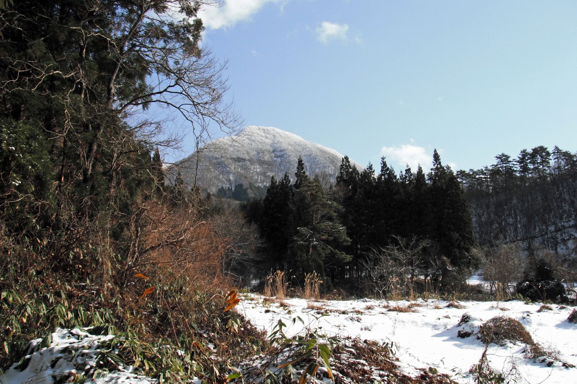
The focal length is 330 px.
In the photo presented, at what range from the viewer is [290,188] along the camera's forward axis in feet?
106

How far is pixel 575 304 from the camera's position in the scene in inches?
328

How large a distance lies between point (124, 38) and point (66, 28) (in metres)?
1.34

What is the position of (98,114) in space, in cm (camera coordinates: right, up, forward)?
(-357, 147, 629)

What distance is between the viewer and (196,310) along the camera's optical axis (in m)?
3.68

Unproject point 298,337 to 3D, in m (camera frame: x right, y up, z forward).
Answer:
(0.08, -1.09, 2.51)

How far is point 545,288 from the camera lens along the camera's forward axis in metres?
11.8

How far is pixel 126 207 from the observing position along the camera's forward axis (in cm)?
711

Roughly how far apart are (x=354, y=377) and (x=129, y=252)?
307 cm

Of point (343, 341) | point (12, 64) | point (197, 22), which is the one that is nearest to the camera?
point (343, 341)

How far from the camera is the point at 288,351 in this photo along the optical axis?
2.34 metres

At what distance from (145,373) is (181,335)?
2.47 feet

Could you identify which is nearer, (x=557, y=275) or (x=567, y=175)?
(x=557, y=275)

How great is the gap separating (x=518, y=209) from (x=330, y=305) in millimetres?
50100

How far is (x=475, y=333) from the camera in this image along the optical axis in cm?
472

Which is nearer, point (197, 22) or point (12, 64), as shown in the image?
point (12, 64)

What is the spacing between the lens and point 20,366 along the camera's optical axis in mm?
2180

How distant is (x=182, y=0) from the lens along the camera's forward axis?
25.7 feet

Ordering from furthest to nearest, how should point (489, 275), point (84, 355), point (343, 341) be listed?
point (489, 275)
point (343, 341)
point (84, 355)

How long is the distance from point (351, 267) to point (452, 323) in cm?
2338

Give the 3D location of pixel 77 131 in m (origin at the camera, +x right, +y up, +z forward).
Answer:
(-3.88, 1.12, 6.15)

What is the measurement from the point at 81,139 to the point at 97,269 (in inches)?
136

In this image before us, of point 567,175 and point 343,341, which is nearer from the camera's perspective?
point 343,341
